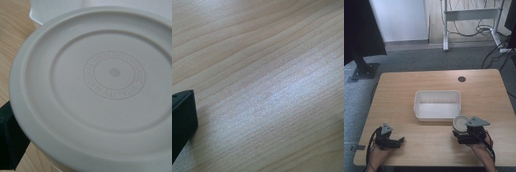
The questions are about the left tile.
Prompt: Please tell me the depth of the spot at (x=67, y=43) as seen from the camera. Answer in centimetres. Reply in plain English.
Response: From where the picture was taken, the spot at (x=67, y=43) is about 8.9 cm away.

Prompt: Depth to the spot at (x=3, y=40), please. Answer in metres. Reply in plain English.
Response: The camera is separated from the spot at (x=3, y=40) by 0.299 m.

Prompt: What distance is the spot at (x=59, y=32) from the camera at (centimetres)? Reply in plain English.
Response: Relative to the camera, the spot at (x=59, y=32) sits at a depth of 8.9 cm.

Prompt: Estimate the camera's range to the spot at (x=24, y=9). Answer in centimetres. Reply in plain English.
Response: The z-distance from the camera to the spot at (x=24, y=9) is 37.4 cm.

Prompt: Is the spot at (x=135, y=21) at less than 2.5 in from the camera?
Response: no

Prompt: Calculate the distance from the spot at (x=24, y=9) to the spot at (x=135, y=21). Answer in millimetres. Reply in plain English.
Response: The estimated distance from the spot at (x=135, y=21) to the spot at (x=24, y=9) is 361 mm.

